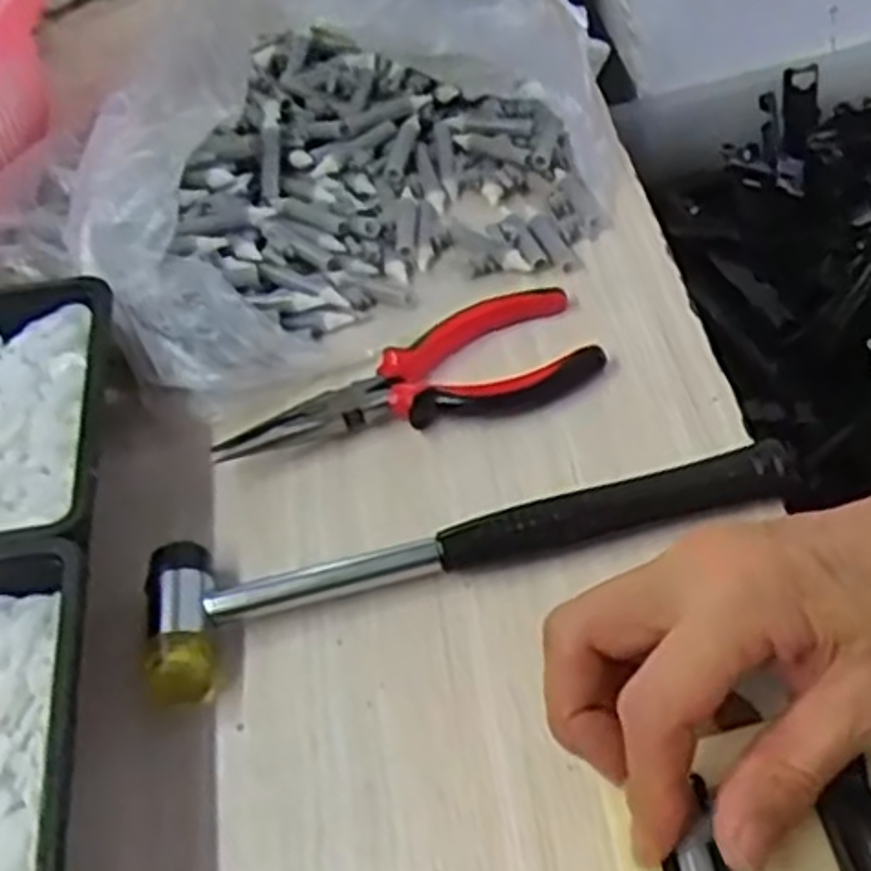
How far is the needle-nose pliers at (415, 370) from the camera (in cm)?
44.5
